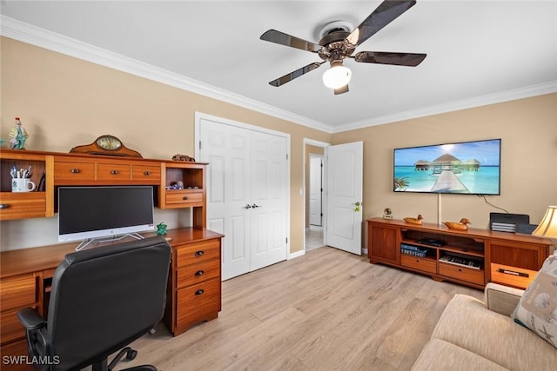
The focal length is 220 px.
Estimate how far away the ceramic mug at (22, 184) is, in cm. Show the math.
Edge pixels: (11, 185), (36, 185)
Physical size ≈ 17.0 cm
Size in pixels = 36 − 11 = 25 px
Depth = focal length × physical size ÷ size in pixels = 220 × 17.0 ÷ 25 = 149.6 cm
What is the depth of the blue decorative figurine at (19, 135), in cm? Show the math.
Edge pixels: (18, 117), (18, 149)
Physical size ≈ 23.0 cm
Size in pixels = 149 − 117 = 32 px
Depth = focal length × physical size ÷ size in pixels = 220 × 23.0 ÷ 32 = 158.1 cm
